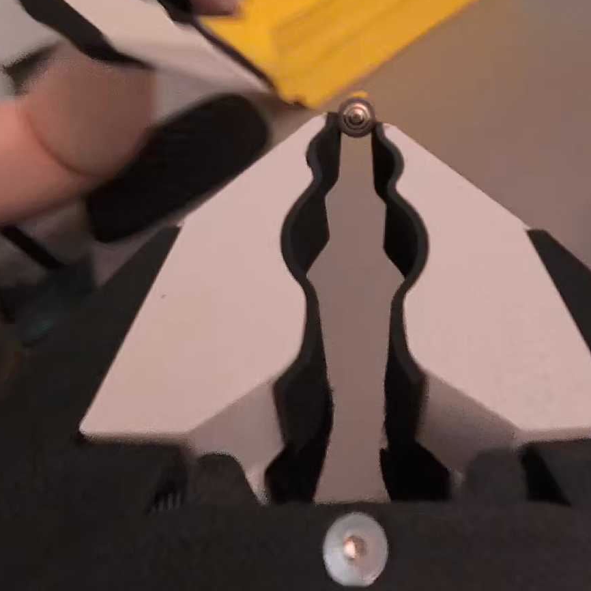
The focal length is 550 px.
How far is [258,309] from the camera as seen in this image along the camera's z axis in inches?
3.28

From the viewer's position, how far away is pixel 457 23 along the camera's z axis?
48.9 cm

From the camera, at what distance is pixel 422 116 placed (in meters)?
0.44

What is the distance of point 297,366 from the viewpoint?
76 mm

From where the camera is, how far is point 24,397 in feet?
0.25

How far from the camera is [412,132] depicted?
1.435 ft

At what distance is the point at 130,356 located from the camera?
0.262 ft

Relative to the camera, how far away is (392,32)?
1.547ft
